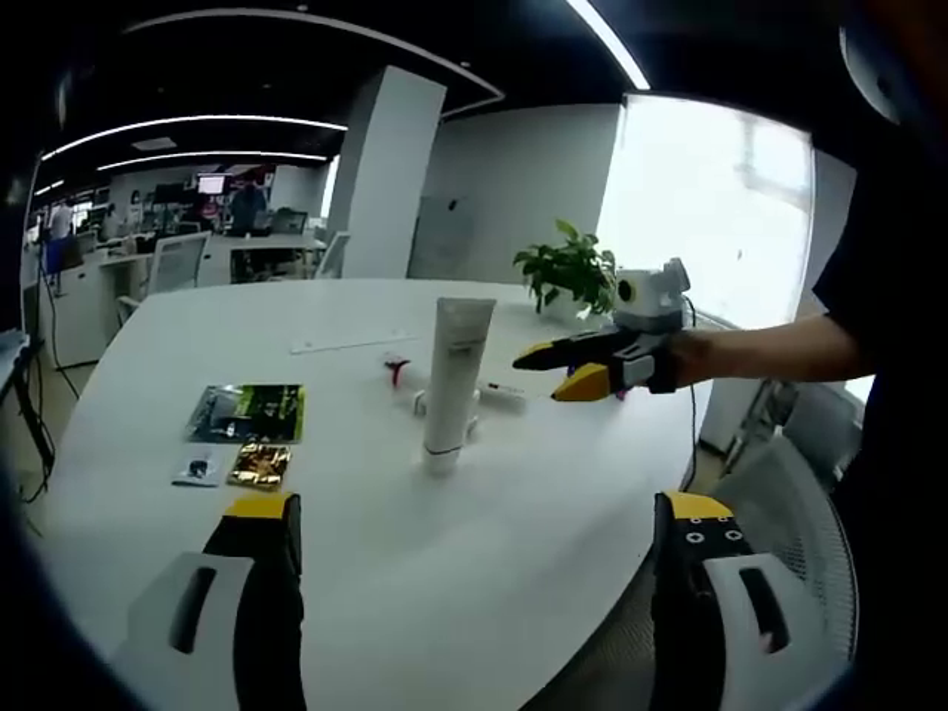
Operator: If the arm reached for the image centre instead of the small gold packet located at column 261, row 465, which way would it need to shift to reach the small gold packet located at column 261, row 465, left or right?
Robot: Left.
Operator: With a gradient filter shading the lower part of the frame, which of the small gold packet located at column 261, row 465 or the potted plant receives heavier shading?
Robot: The small gold packet.
Operator: Is the small gold packet located at column 261, row 465 closer to the image's right edge than to its left edge?
Robot: No.
Operator: If the robot collected items in top-down order as shown in the photo, which of the small gold packet located at column 261, row 465 or the potted plant would be collected earlier?
Robot: The potted plant.
Operator: Towing the small gold packet located at column 261, row 465 and the potted plant away from the lens together, is the potted plant the trailing one?
Robot: No.
